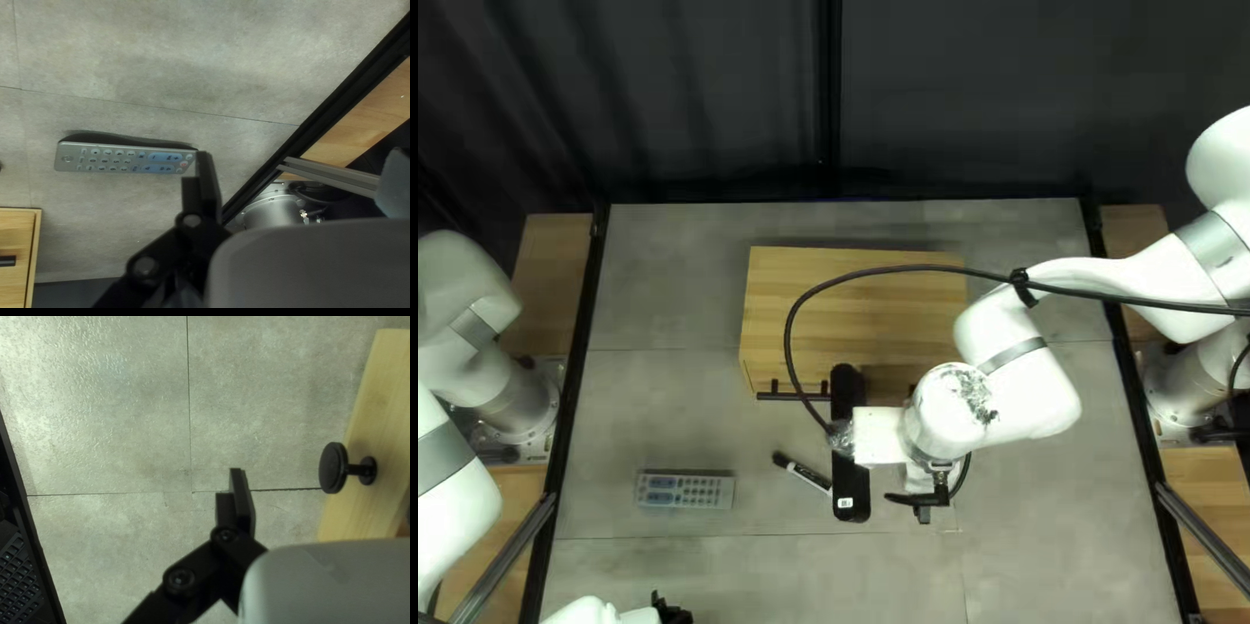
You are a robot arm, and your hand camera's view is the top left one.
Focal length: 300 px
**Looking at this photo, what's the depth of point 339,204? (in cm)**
Approximately 51.9 cm.

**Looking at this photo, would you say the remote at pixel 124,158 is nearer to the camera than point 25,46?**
No

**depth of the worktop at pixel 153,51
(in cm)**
Maybe 24.9 cm.

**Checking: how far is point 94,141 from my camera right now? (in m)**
Depth: 0.295 m.

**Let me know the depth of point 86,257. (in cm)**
The camera is 61.8 cm from point 86,257.

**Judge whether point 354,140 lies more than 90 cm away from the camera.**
No

